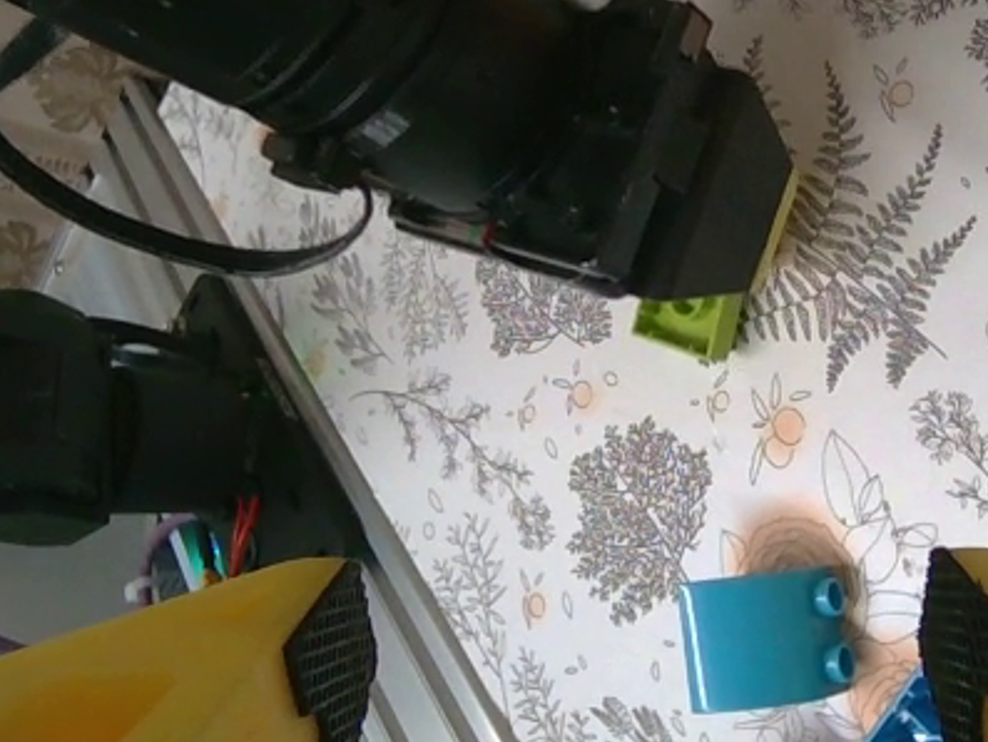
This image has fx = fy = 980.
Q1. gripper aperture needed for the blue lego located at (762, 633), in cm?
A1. 4.2 cm

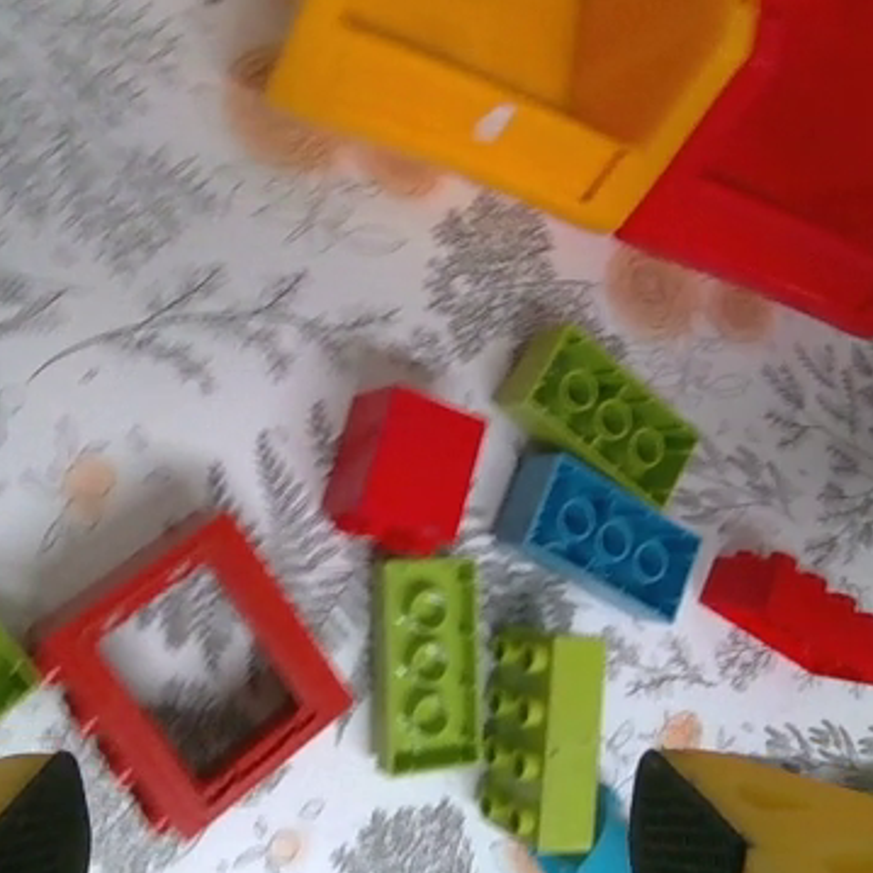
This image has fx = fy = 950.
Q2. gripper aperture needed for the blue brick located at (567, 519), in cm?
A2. 3.4 cm

